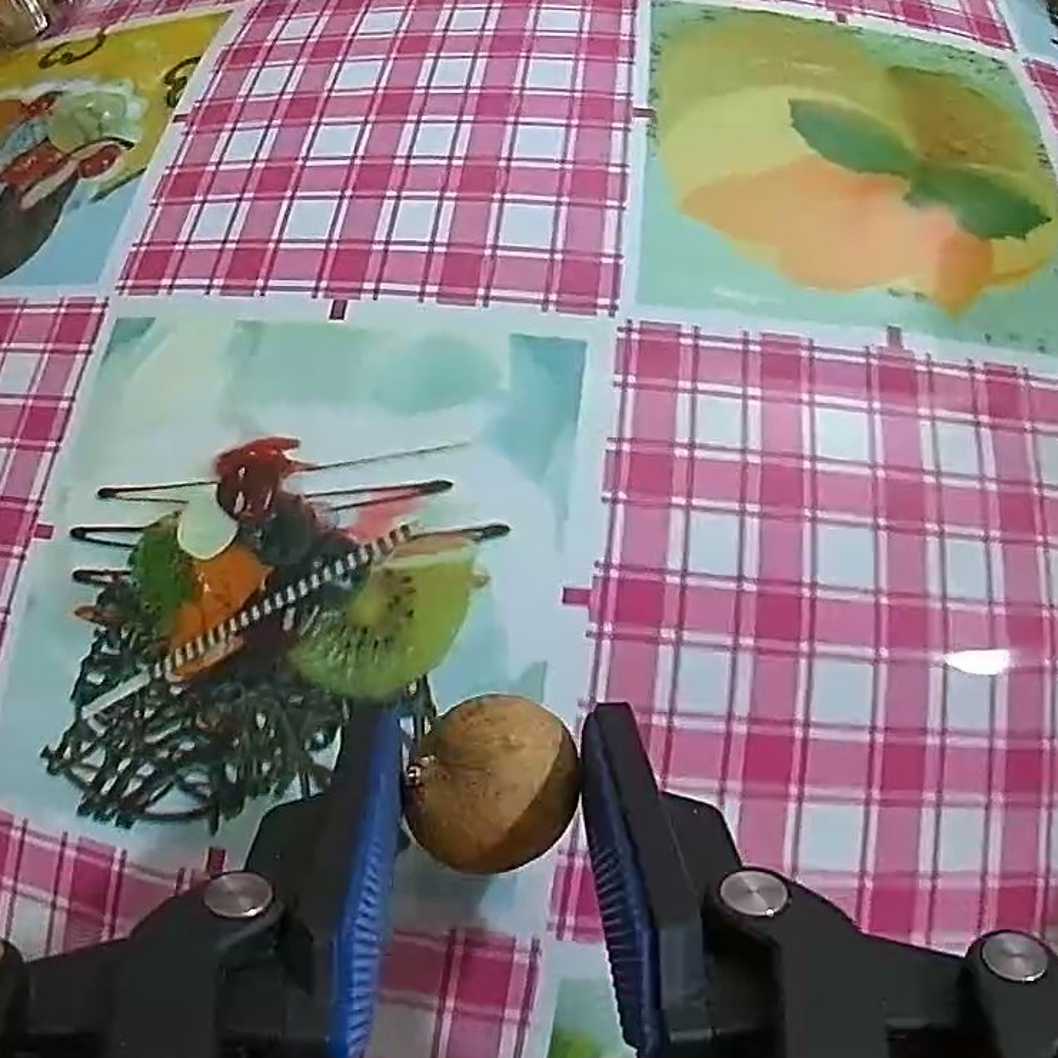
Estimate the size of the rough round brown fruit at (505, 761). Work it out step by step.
Actual size ~ 2.4 cm
Edges: (453, 866), (534, 704)
Apparent size = sqrt((534 - 453)**2 + (866 - 704)**2) = 181 px
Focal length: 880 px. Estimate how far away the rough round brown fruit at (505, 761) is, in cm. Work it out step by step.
Distance from the camera = focal length * actual size / apparent size = 880 * 2.4 / 181 = 11.7 cm
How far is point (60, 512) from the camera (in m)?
0.182
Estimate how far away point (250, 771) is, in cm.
15.6
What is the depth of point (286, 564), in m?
0.171
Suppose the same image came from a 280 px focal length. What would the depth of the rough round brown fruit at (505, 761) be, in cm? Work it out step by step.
Distance from the camera = focal length * actual size / apparent size = 280 * 2.4 / 181 = 3.7 cm
